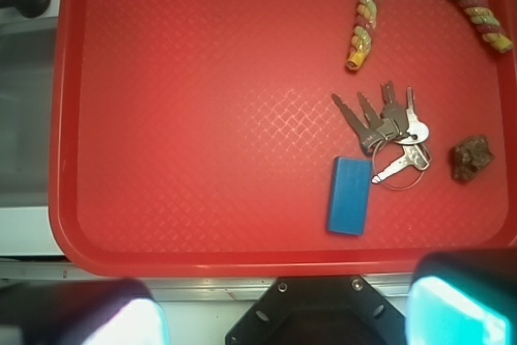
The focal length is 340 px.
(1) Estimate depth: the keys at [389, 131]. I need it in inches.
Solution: It's about 12 inches away.
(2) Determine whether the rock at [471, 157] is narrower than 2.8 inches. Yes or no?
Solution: yes
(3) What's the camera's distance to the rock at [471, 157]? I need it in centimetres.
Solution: About 29 centimetres.
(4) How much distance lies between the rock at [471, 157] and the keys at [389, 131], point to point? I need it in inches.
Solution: approx 3 inches
